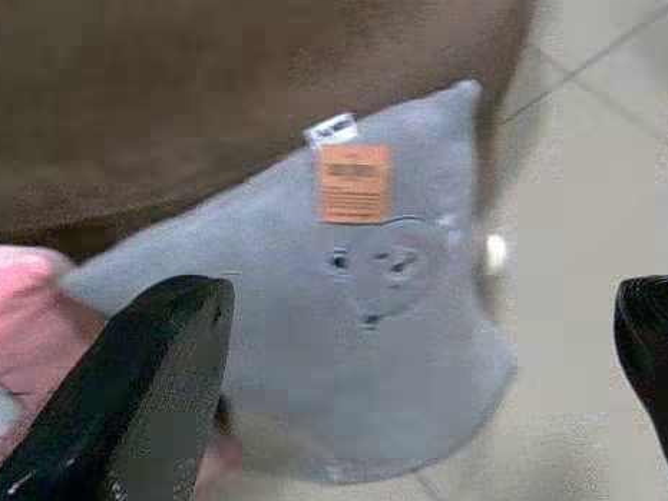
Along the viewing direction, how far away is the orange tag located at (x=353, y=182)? 35.7 centimetres
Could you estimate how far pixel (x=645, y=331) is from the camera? 9.1 centimetres
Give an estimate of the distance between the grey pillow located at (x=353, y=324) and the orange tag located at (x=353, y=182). 9.7 centimetres
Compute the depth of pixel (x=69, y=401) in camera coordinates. 6.5 centimetres
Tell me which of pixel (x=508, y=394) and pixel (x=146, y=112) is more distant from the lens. Pixel (x=508, y=394)
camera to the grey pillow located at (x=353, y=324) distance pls 39.0 centimetres
